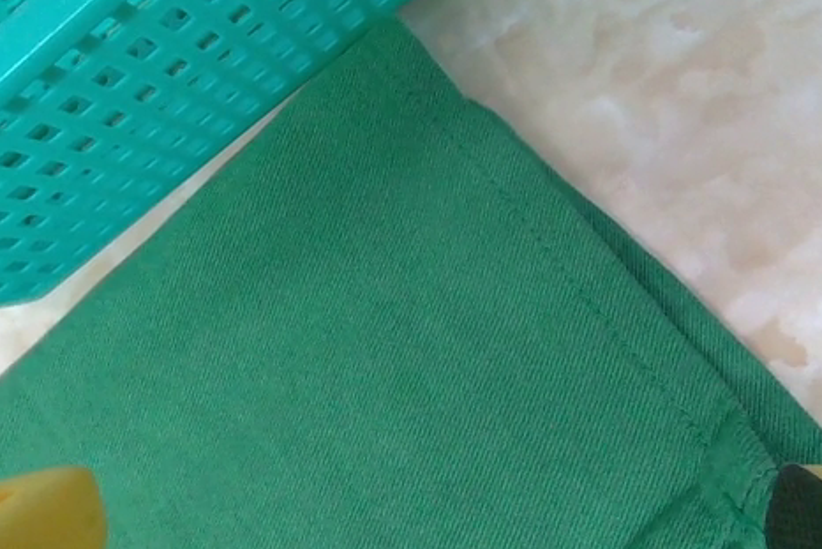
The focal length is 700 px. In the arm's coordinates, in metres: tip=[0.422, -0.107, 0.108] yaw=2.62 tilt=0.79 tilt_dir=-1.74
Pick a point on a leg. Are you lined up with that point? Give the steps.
Leg: pixel (403, 408)
Spot straight below the gripper: (561, 470)
Gap right in the picture ~ -0.043 m
Gap up in the picture ~ 0.017 m
Picture right, in the arm's axes = (cos(yaw), sin(yaw)) = (cos(2.62), sin(2.62)) = (-0.867, 0.498)
Picture up, in the arm's axes = (-sin(yaw), cos(yaw)) = (-0.498, -0.867)
Move = gap right * picture right + gap up * picture up = -0.043 * (-0.867, 0.498) + 0.017 * (-0.498, -0.867) = (0.029, -0.036) m
Goal = tip + move = (0.422, -0.107) + (0.029, -0.036) = (0.451, -0.143) m
Length of the move = sqrt(0.029**2 + (-0.036)**2) = 0.046 m
Lined up (within 0.02 m)? 0.046 >= 0.02, so no
